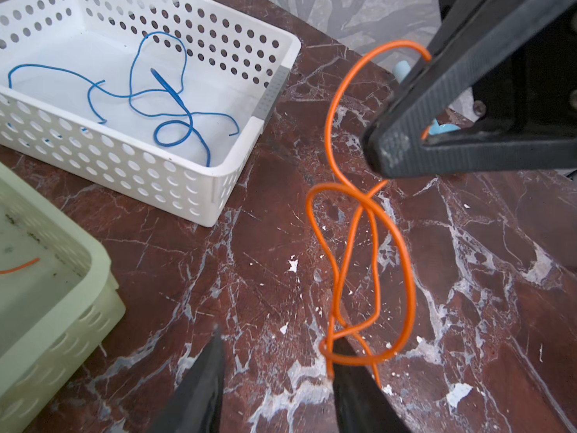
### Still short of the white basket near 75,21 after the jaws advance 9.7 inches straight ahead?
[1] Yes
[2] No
[1] Yes

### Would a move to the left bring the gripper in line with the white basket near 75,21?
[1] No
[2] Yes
[2] Yes

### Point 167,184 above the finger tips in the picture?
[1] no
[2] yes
[2] yes

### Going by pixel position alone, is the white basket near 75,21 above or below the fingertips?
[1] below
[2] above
[2] above

